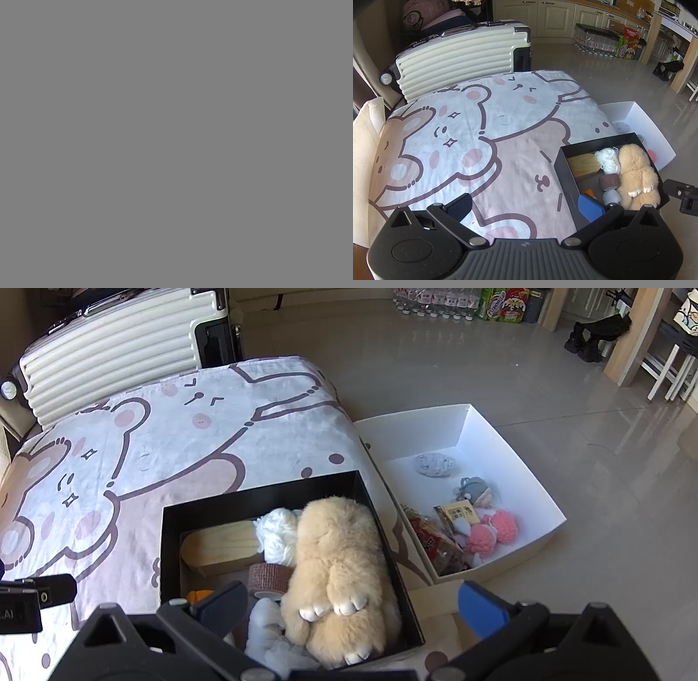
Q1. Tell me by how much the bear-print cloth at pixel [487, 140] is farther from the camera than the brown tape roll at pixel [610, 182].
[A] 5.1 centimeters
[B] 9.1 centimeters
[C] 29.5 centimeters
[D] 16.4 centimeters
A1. B

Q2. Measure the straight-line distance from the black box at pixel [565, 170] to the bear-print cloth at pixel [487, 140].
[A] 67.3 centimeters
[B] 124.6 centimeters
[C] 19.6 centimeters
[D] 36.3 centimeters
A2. C

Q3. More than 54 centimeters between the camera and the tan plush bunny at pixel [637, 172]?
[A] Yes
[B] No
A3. B

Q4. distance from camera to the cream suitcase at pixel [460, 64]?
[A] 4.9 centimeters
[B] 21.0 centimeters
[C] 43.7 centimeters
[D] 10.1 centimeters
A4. C

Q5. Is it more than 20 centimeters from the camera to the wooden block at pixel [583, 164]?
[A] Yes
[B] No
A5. A

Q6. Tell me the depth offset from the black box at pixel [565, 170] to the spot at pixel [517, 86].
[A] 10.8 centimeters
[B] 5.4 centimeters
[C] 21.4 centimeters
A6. C

